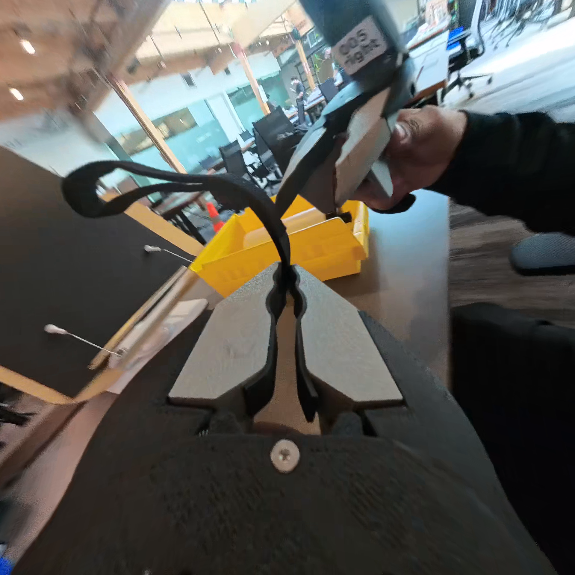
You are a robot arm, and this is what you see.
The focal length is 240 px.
> At what distance from the camera does the spot at pixel [162, 276] appear, in m? A rough figure will do. Number only.
0.43
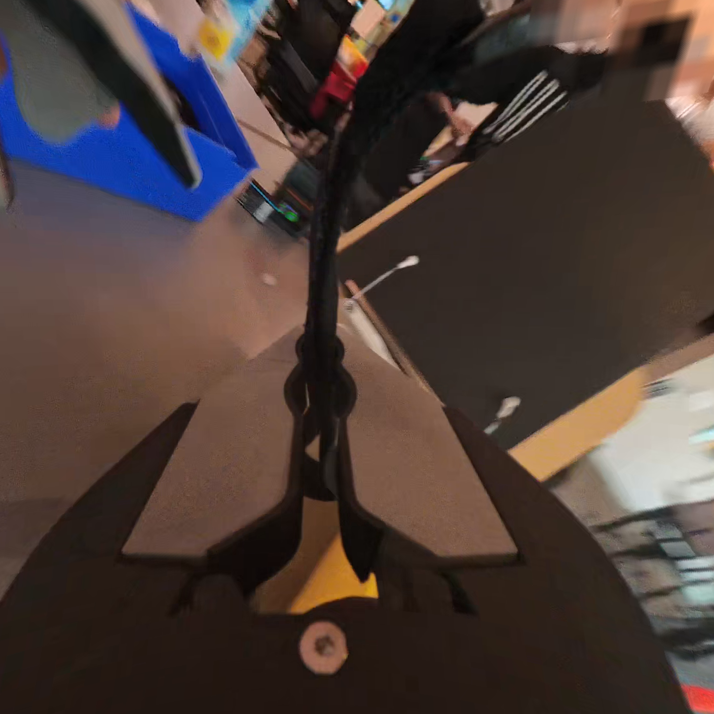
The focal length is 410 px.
> At what distance from the camera does the spot at pixel [411, 550] appear, in m? A rough figure will do. Number only.
0.07
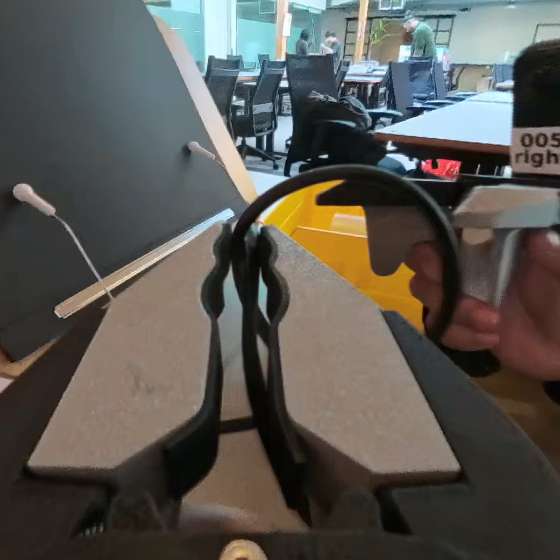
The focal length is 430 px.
> At what distance from the camera does the spot at pixel [322, 218] appear, in m? A rough figure will do. Number only.
0.56
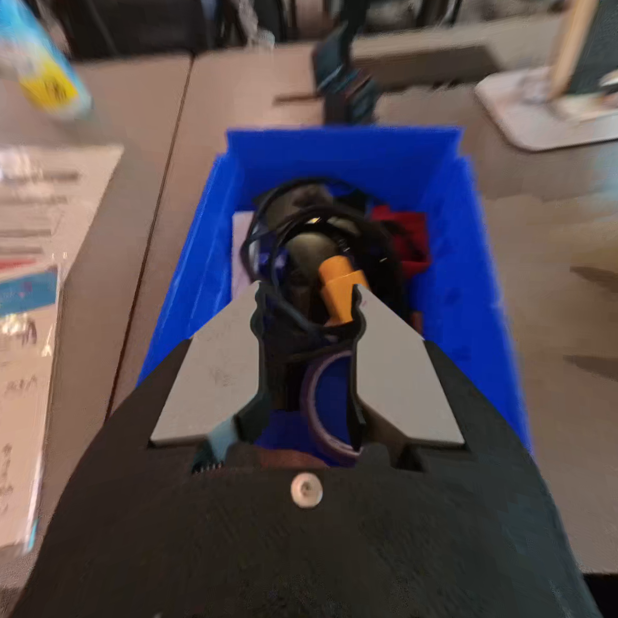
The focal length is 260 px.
> At what distance from the camera does the spot at pixel [180, 158] appear, in m? A rough figure will do. Number only.
0.38
